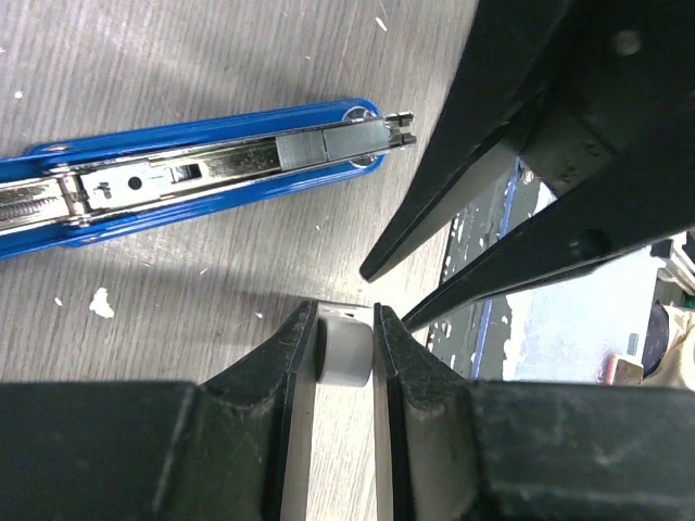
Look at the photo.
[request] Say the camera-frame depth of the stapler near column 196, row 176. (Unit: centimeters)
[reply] About 13.3 centimeters from the camera.
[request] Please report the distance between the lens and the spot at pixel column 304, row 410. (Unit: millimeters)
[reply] I'd estimate 113 millimeters.
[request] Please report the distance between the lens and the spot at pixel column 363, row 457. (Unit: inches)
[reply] 9.6 inches.
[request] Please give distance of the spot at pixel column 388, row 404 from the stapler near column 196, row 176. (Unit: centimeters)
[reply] Around 9.3 centimeters, point to point.
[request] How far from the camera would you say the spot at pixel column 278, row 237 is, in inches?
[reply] Somewhere near 7.5 inches.
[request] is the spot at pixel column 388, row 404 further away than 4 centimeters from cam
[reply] yep
